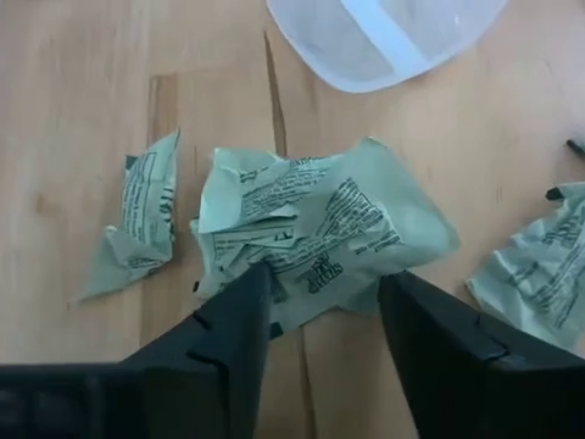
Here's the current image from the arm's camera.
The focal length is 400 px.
Relative to the camera, the crumpled sachet at [328, 226] sits at a depth of 0.104 m.
Seen from the camera, point [444, 164] lies at a depth of 0.124 m.
The range from the camera to point [371, 201] is 0.103 m.
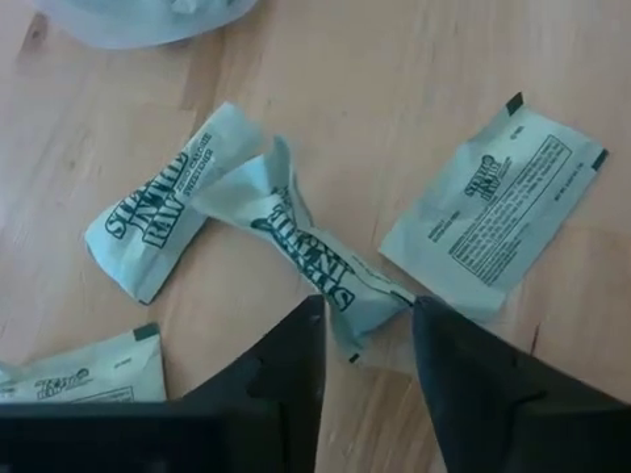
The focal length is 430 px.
Relative to the camera, the crumpled Stevia sachet at [301, 243] sits at a depth of 0.108 m.
Seen from the camera, point [84, 126] lies at a depth of 0.141 m.
The range from the camera to point [200, 262] is 0.125 m.
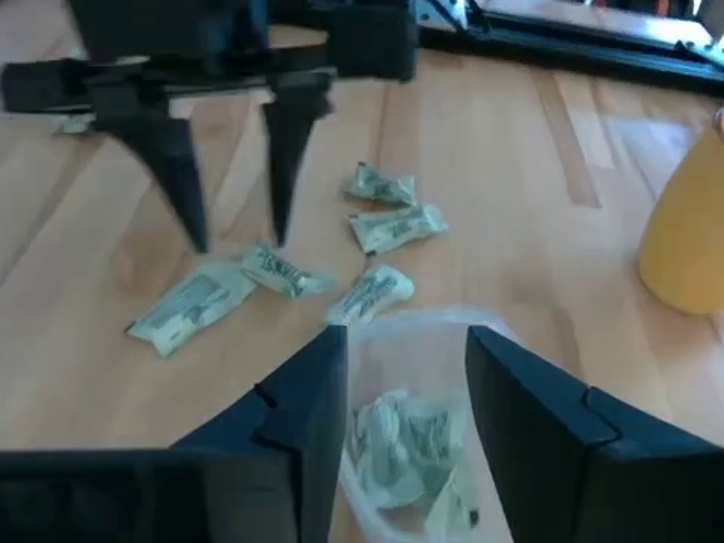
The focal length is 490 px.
Relative to the camera, point [300, 430] sits at a depth of 0.064 m.
Seen from the camera, point [208, 193] lies at a depth of 0.311 m.
The range from the camera to point [263, 240] is 0.290 m.
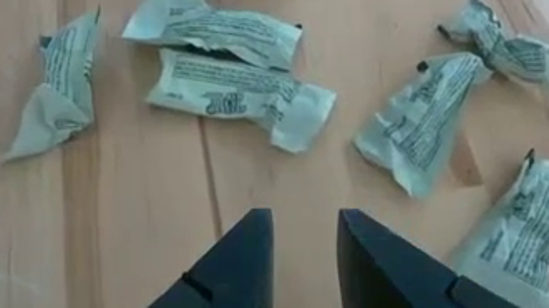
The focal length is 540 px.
Relative to the camera, point [80, 67] sits at a depth of 0.166 m.
Seen from the camera, point [78, 209] lies at a depth of 0.160 m.
The range from the camera to point [106, 169] is 0.166 m.
